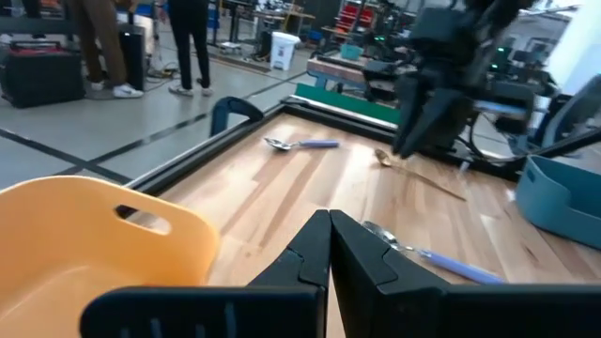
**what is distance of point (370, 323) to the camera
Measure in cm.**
6.3

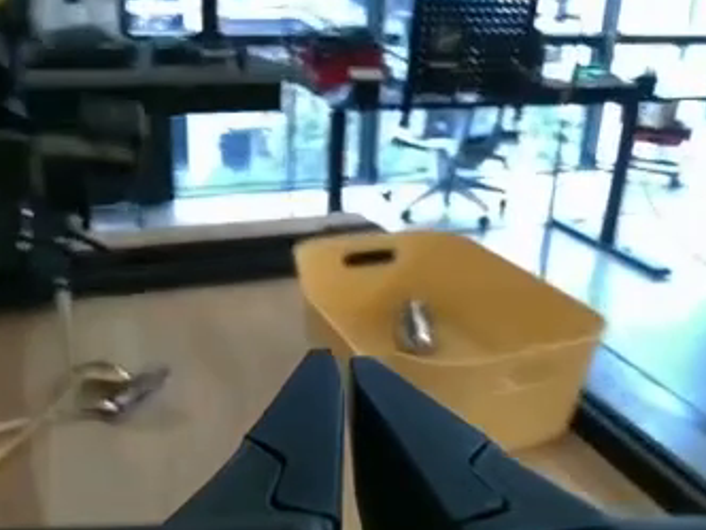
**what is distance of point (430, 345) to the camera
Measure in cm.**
52.9

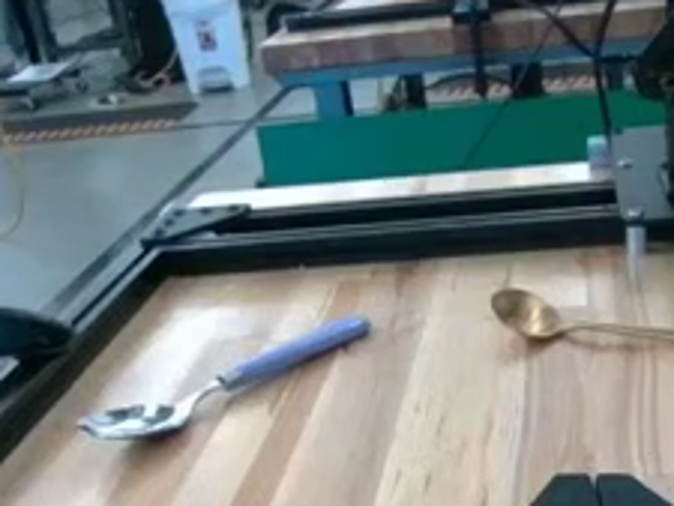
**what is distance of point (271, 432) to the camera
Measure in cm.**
46.4

